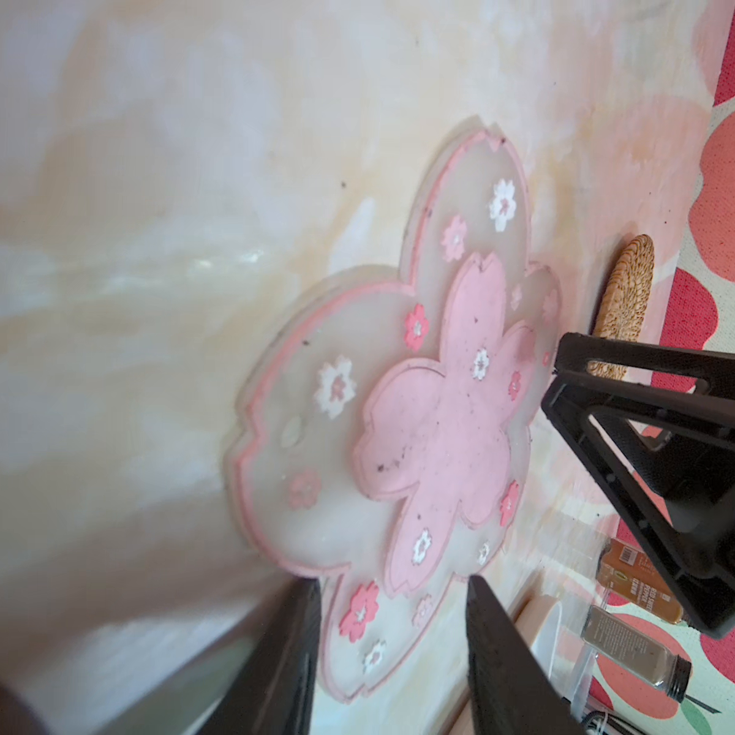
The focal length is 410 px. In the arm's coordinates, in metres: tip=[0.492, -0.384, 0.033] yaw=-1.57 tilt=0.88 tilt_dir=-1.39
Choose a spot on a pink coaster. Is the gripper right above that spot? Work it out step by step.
Pink coaster: pixel (389, 402)
Going straight down, the gripper lands at: (351, 562)
Offset right in the image ~ 0.014 m
Offset up in the image ~ 0.037 m
Image right, in the arm's axes = (cos(yaw), sin(yaw)) = (cos(-1.57), sin(-1.57)) = (0.001, -1.000)
Image up, in the arm's axes = (-sin(yaw), cos(yaw)) = (1.000, 0.001)
Move = offset right * image right + offset up * image up = 0.014 * (0.001, -1.000) + 0.037 * (1.000, 0.001) = (0.037, -0.014) m
Goal = tip + move = (0.492, -0.384) + (0.037, -0.014) = (0.529, -0.398) m
Length of the move = sqrt(0.037**2 + (-0.014)**2) = 0.040 m
Lined up (within 0.02 m)? 0.040 >= 0.02, so no
